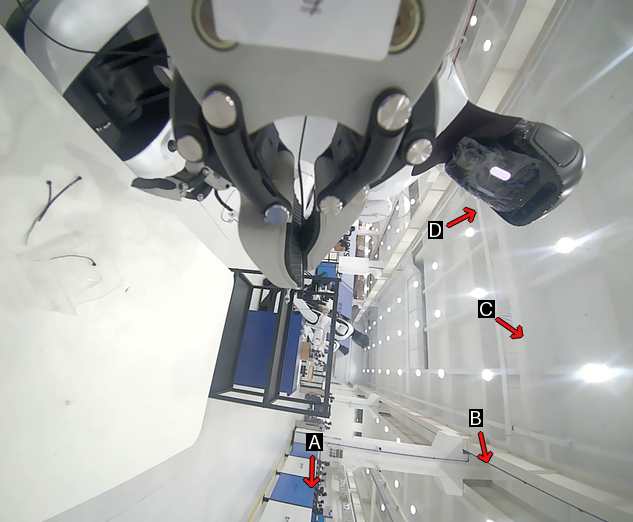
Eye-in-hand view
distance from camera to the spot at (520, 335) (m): 2.82
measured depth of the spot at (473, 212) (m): 3.69
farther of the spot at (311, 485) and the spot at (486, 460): spot at (311, 485)
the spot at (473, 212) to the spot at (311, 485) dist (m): 5.80
